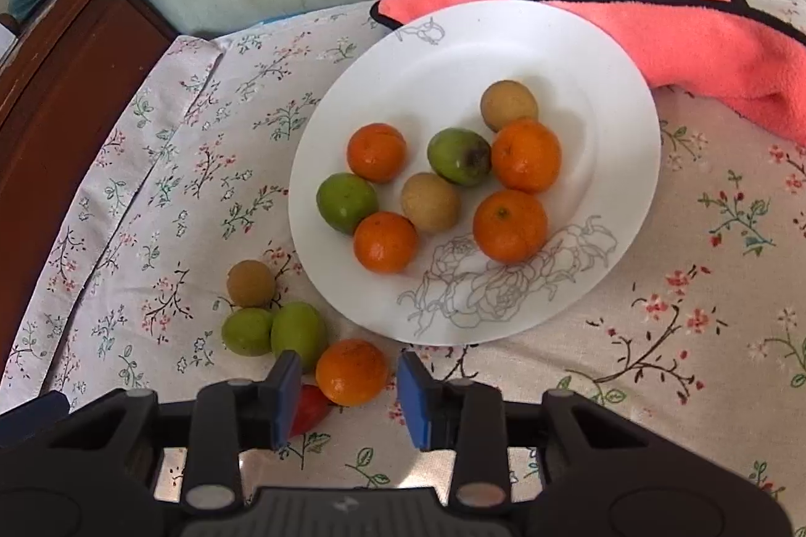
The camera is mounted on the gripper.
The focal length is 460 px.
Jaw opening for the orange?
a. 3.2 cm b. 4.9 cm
a
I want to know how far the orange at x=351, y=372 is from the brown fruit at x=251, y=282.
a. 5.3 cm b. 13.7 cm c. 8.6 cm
c
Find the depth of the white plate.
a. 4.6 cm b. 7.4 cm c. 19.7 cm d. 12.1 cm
c
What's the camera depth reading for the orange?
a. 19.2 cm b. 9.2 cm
a
